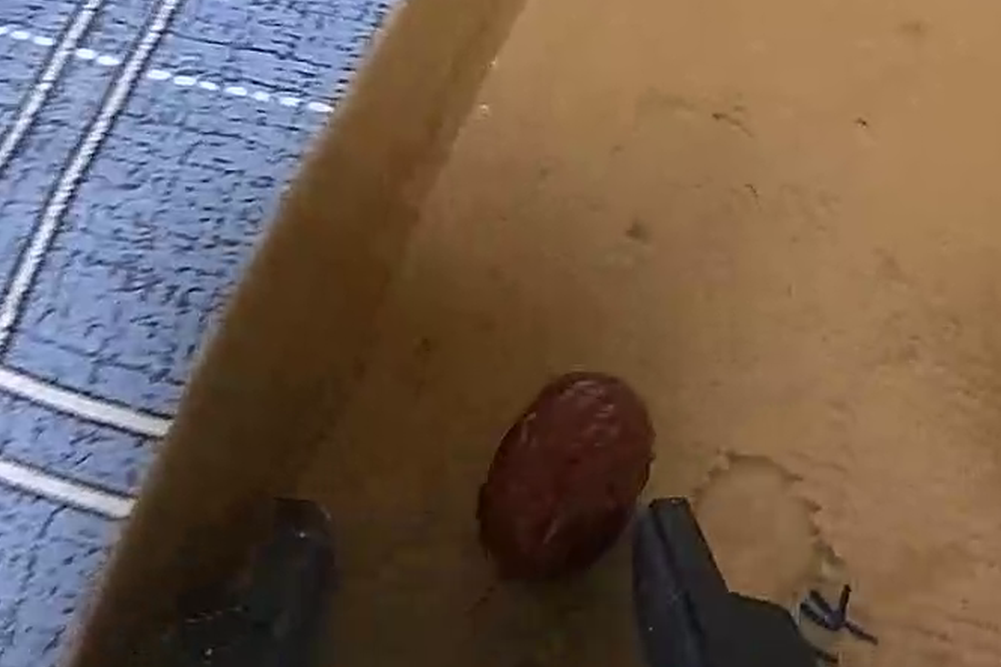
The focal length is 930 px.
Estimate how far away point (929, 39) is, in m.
0.21
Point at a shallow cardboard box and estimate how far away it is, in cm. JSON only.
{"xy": [836, 112], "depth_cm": 19.0}
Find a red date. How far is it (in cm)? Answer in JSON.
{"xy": [568, 496], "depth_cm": 12.7}
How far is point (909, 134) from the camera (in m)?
0.19
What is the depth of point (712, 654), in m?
0.09
